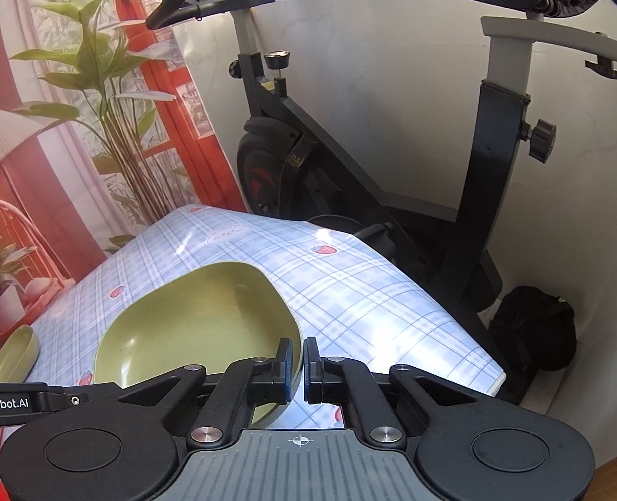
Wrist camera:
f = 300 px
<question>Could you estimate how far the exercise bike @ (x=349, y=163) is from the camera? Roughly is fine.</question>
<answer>approximately 59 cm</answer>
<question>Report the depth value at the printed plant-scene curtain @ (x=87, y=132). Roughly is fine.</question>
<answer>approximately 51 cm</answer>
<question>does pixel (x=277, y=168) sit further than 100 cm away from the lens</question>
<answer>no</answer>
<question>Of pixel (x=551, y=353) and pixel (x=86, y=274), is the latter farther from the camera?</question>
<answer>yes</answer>
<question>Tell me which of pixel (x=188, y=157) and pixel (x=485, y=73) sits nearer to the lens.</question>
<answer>pixel (x=485, y=73)</answer>
